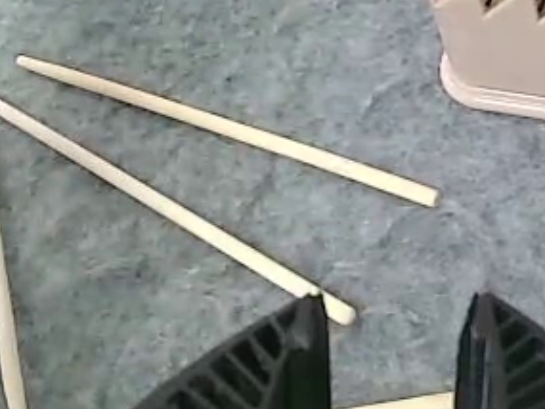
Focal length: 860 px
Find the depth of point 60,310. 11.5 in.
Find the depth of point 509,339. 4.9 in.
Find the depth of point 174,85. 13.0 in.
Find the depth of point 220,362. 4.5 in.
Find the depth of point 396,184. 10.6 in.
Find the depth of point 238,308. 10.5 in.
